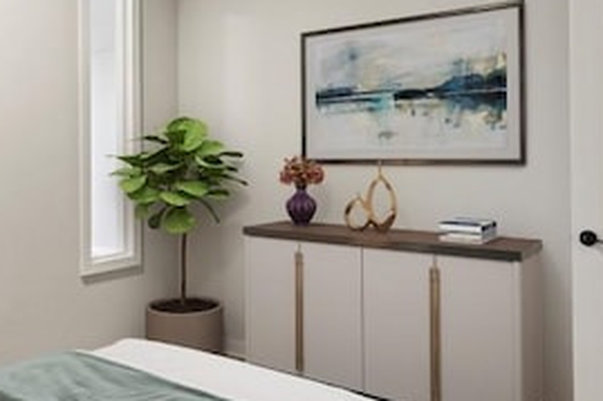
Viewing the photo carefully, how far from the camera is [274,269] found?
11.1 feet

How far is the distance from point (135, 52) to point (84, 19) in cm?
47

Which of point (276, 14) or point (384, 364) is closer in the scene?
point (384, 364)

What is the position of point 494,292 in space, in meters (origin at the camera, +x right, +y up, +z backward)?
(0.81, -0.38, -2.78)

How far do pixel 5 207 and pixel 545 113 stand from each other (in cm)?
267

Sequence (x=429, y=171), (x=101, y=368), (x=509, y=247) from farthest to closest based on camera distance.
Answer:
(x=429, y=171), (x=509, y=247), (x=101, y=368)

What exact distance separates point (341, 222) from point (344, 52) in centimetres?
97

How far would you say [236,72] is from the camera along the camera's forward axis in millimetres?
3955

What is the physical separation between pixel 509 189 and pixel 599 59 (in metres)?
0.73

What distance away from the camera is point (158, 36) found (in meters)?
4.03

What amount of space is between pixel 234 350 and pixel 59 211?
1440 millimetres

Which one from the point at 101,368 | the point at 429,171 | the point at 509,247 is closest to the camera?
the point at 101,368

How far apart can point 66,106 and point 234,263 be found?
1.43m

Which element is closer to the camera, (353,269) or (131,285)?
(353,269)

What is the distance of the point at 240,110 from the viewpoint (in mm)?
3963

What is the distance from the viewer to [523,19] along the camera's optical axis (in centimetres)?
302

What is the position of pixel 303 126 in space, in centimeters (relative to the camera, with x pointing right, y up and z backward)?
(0, 45, -373)

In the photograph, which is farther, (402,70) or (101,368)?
(402,70)

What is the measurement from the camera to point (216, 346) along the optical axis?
13.0ft

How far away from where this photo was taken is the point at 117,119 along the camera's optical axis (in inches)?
152

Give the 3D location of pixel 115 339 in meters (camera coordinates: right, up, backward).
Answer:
(-1.12, -0.82, -3.72)

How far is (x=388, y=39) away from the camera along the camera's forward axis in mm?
3382

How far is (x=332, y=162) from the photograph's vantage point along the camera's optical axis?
3637mm
